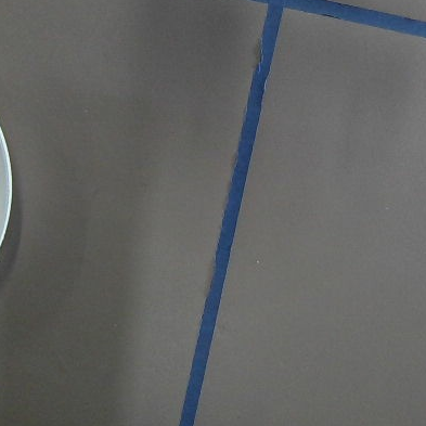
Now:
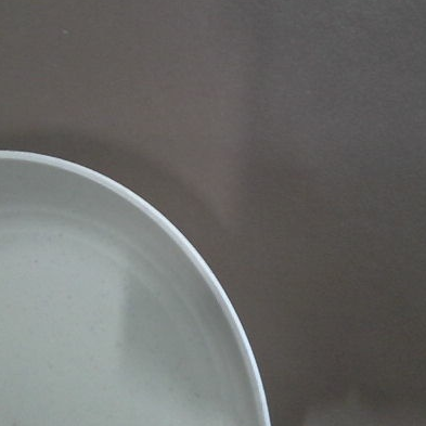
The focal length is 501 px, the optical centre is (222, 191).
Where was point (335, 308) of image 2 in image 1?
[35, 159]
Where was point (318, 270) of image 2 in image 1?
[27, 138]
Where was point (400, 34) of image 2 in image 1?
[81, 15]
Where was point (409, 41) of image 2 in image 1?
[85, 20]
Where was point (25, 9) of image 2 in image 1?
out of view
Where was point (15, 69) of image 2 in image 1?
out of view
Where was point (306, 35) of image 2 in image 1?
[31, 6]
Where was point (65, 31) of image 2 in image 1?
out of view
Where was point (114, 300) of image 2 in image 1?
out of view
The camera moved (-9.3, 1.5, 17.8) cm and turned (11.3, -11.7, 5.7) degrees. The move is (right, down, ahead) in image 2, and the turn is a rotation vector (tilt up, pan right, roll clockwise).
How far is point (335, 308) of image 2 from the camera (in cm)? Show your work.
Match in image 1: (35, 159)
Lens distortion: small
With the camera's turn undone = (35, 159) rotated by (-11.3, 11.7, -5.7) degrees = (146, 271)
Disparity in x = 146 - 335 = -189 px
Pixels from centre = 146 - 222 = -76 px
Depth = (focal length · move right - pixels from centre · move ahead) / disparity = (501 · (-9.3) - (-76) · 17.8) / (-189) = (-4659.3 - (-1352.8)) / (-189) = -3306.5 / (-189) = 17.5 cm
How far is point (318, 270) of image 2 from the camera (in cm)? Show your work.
Match in image 1: (27, 138)
Lens distortion: small
With the camera's turn undone = (27, 138) rotated by (-11.3, 11.7, -5.7) degrees = (138, 251)
Disparity in x = 138 - 318 = -180 px
Pixels from centre = 138 - 222 = -84 px
Depth = (focal length · move right - pixels from centre · move ahead) / disparity = (501 · (-9.3) - (-84) · 17.8) / (-180) = (-4659.3 - (-1495.2)) / (-180) = -3164.1 / (-180) = 17.6 cm
